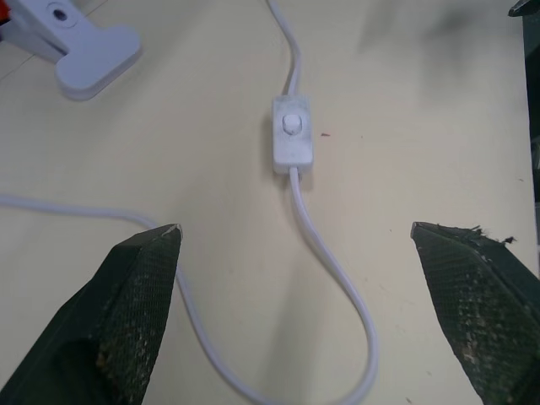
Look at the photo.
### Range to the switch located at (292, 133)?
I'd say 221 mm.

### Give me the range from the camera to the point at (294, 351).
Looks like 179 mm.

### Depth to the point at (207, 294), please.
Around 186 mm.

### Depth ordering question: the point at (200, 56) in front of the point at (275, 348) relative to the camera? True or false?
false

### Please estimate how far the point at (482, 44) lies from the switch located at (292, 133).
~281 mm

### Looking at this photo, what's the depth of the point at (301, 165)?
The depth is 218 mm.

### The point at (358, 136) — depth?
I'd say 261 mm.

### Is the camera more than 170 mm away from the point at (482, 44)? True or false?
true

